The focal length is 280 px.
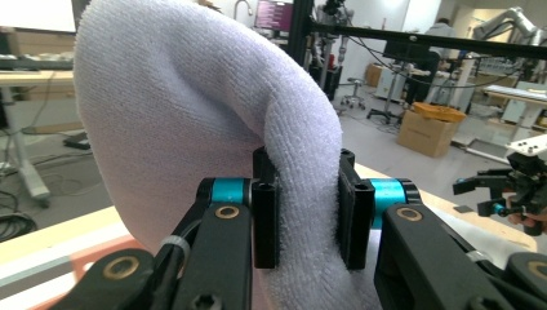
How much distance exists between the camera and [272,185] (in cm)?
7.9

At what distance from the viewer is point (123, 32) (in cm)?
9.1

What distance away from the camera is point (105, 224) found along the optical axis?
1.414ft

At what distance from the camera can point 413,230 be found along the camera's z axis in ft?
0.210

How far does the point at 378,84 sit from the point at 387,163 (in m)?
2.428

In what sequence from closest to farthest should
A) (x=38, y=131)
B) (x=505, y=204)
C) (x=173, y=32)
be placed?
1. (x=173, y=32)
2. (x=505, y=204)
3. (x=38, y=131)

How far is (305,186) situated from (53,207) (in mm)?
1717

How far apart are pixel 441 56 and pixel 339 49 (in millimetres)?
1226

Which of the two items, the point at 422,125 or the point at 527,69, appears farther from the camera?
the point at 527,69

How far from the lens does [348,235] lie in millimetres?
79

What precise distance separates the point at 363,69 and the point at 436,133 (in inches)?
95.88

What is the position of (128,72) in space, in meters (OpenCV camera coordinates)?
(-0.048, -0.027, 0.092)

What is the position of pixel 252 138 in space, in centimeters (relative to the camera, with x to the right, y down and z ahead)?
(-0.8, -0.6, 9.8)

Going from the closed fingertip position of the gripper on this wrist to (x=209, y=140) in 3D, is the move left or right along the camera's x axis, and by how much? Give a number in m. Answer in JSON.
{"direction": "left", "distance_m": 0.032}

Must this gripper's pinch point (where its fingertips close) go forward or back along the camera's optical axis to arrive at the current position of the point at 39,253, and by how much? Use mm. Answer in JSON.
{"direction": "forward", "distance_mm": 250}

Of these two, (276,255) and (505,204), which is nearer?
(276,255)

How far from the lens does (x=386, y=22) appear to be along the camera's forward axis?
13.869ft

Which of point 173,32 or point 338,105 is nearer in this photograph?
point 173,32

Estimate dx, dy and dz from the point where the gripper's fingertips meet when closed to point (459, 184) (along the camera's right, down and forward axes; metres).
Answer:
(0.339, 0.047, 0.408)

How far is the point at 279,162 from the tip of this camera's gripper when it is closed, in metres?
0.031

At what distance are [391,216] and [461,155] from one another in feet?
11.124

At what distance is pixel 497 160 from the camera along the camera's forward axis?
2.861 m

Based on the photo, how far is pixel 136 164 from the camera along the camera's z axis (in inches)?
4.22

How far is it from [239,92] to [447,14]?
5222mm

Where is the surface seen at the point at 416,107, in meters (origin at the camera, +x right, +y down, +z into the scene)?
(1.394, -0.461, 2.735)

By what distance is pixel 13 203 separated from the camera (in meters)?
1.362

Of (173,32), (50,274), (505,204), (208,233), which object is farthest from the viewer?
(505,204)
